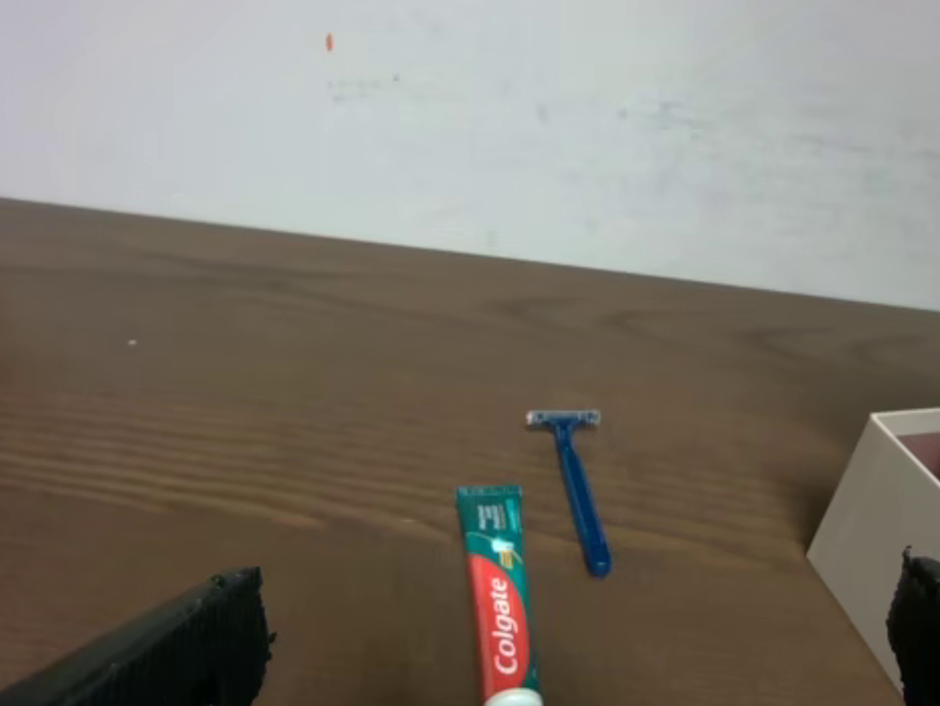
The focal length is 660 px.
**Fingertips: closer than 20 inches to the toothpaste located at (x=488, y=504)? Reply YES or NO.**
YES

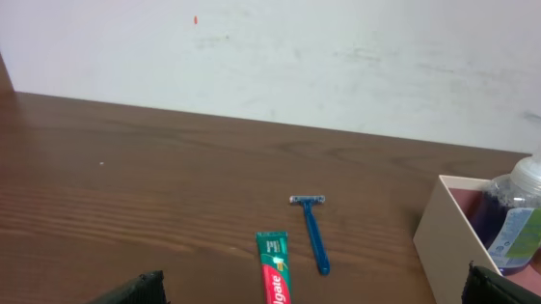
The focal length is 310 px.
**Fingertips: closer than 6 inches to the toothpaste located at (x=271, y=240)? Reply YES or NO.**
NO

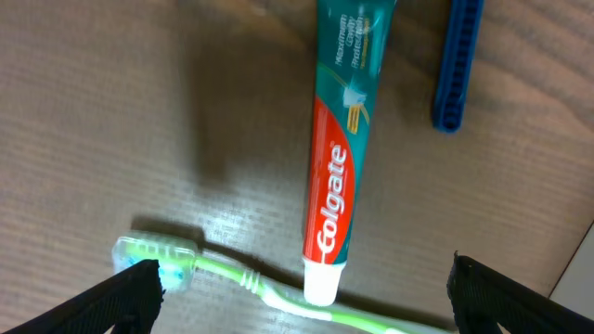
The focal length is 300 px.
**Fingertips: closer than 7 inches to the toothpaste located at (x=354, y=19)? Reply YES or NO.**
YES

